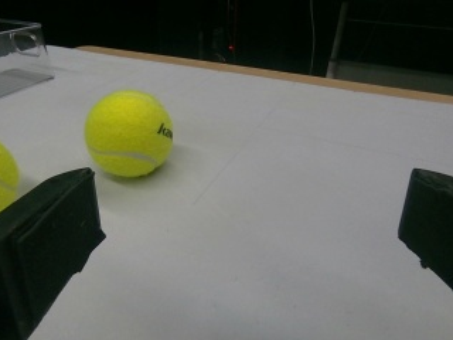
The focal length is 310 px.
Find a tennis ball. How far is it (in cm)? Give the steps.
Location: (129, 129)
Edges: (128, 89), (128, 176)
Size in pixels = 176 - 89 = 87 px
True size ≈ 6.2 cm
Distance from the camera = focal length × true size / size in pixels = 310 × 6.2 / 87 = 22.1 cm
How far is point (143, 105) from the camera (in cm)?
21.6
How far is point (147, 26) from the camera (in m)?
1.342
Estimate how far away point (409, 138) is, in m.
0.300
